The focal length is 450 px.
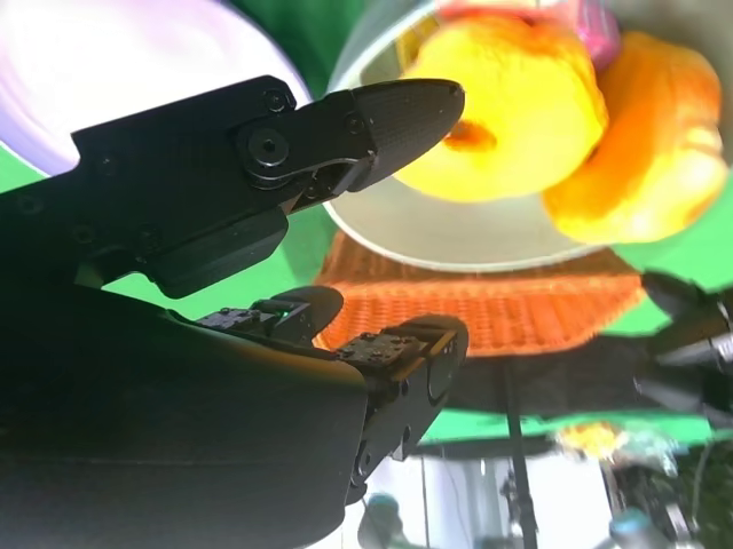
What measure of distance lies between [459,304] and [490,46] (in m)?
0.349

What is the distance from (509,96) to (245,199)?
157 millimetres

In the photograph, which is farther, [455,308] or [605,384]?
[605,384]

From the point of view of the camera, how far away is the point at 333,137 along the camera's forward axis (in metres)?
0.083

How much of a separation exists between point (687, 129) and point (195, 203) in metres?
0.207

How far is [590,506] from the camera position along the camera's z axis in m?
1.683

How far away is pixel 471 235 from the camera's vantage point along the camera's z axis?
0.965 feet

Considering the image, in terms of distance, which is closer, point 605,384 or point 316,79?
point 316,79

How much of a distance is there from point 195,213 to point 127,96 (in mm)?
246

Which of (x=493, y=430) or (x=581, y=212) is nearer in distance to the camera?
(x=581, y=212)

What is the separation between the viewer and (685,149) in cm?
18.9

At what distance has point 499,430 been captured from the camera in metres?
1.006

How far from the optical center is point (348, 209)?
248mm

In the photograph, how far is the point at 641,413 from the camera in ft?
2.990

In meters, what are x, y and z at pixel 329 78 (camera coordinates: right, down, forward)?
(-0.025, -0.116, 0.263)

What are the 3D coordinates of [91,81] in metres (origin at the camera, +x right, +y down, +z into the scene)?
(-0.162, -0.111, 0.255)

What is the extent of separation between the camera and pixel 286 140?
7.8cm
